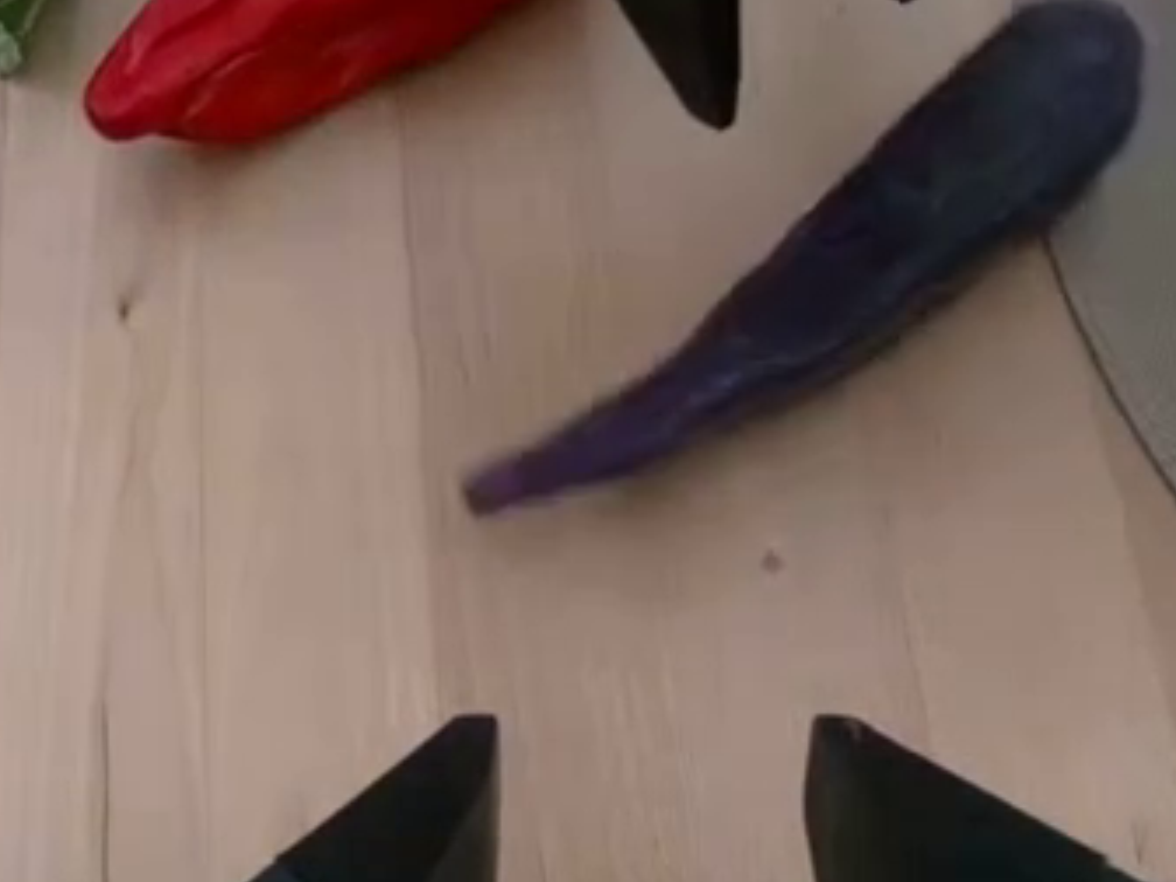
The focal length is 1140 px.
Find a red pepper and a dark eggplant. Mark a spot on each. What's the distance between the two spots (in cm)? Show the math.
Red pepper: pixel (288, 22), depth: about 24.6 cm
Dark eggplant: pixel (1002, 145), depth: about 24.0 cm
Difference across the image: about 15.5 cm
Depth difference = 24.6 - 24.0 = 0.6 cm
Total distance = sqrt(difference across the image^2 + depth difference^2) = sqrt(15.5^2 + 0.6^2) = 15.5 cm
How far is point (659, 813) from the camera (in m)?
0.219
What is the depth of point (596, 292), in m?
0.250
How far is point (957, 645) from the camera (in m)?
0.224
